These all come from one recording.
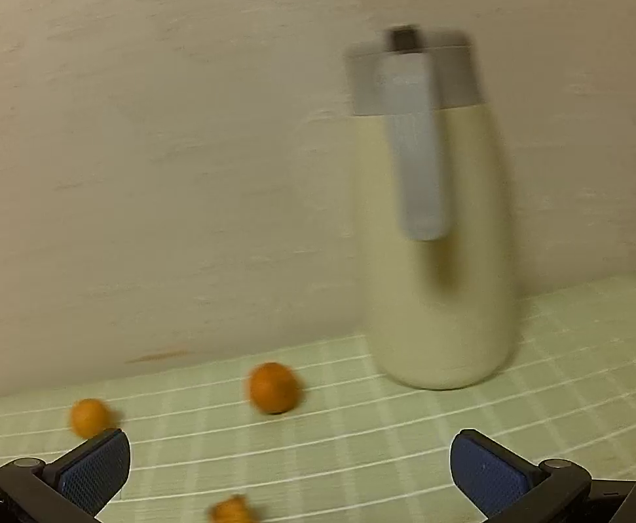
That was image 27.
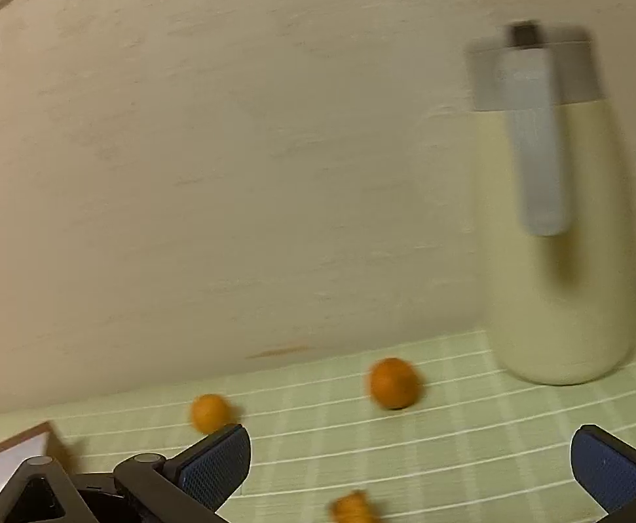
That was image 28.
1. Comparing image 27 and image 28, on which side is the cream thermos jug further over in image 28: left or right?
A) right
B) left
A
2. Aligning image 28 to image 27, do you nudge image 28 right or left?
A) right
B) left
B
